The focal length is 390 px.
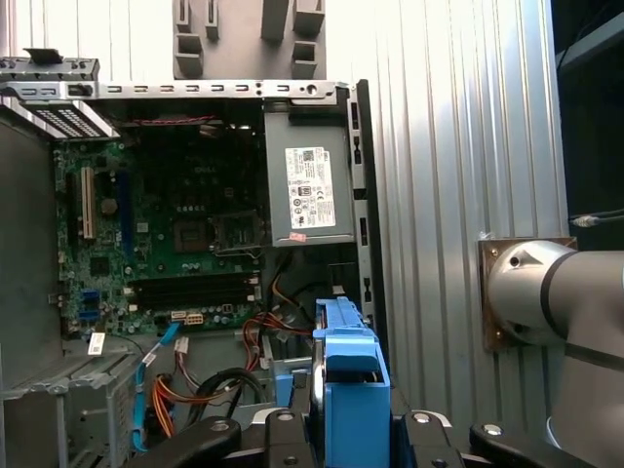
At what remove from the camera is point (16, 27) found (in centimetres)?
48.2

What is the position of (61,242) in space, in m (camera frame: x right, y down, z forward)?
(-0.302, 0.004, 0.461)

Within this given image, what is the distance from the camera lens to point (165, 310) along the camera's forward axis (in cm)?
47.6

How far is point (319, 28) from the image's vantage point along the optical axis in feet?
1.743

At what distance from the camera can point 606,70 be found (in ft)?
4.967

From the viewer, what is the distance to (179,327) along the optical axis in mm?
478

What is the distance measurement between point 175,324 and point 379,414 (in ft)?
1.245

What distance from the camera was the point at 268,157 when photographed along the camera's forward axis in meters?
0.367

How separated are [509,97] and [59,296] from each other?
26.89 inches

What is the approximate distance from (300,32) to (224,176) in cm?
23.4

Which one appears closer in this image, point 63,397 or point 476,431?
point 476,431

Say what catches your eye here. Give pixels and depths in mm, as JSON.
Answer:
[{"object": "disk", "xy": [347, 370], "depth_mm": 127}]

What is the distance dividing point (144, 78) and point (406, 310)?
1.564ft

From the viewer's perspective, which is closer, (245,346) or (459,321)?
(245,346)

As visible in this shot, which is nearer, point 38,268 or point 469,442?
point 469,442

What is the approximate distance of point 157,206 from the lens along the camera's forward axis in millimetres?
481

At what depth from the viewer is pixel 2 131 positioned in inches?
14.86

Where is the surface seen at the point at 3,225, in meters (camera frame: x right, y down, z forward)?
(-0.297, -0.012, 0.367)
